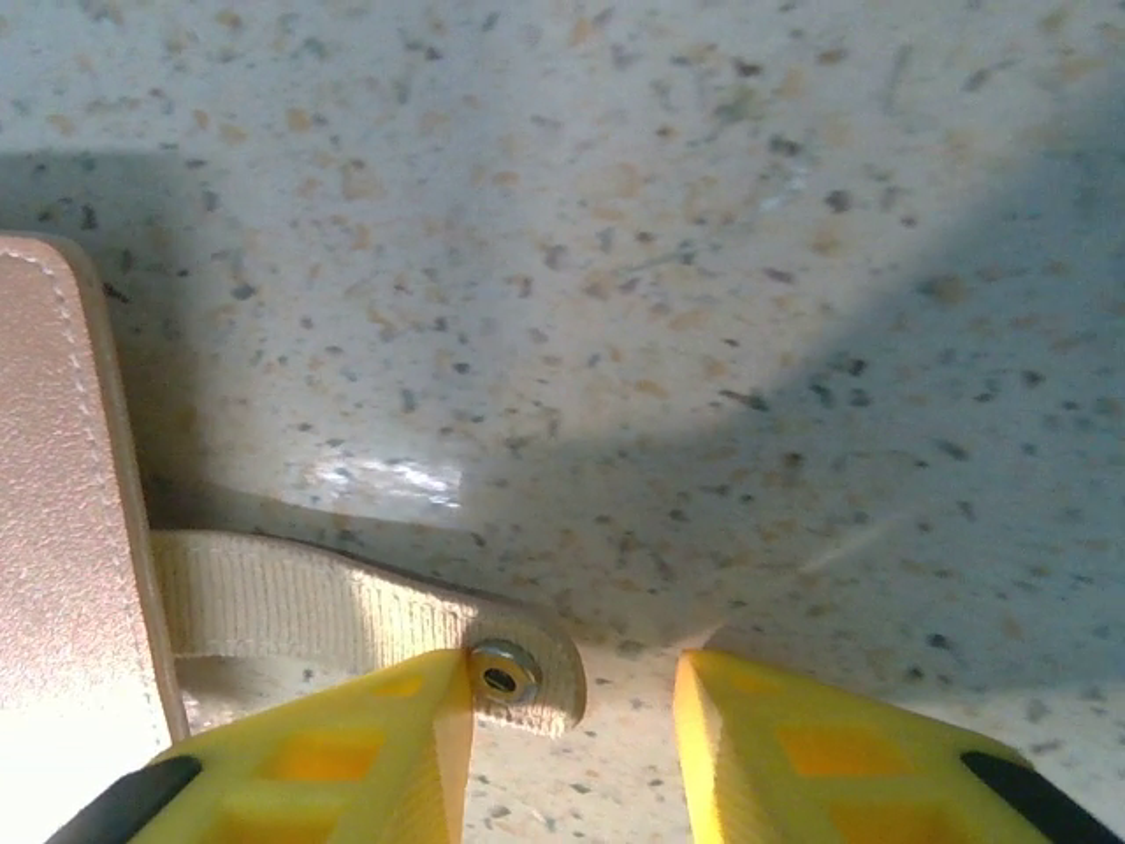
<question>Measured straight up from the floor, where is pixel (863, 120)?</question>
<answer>roughly 0.0 centimetres</answer>
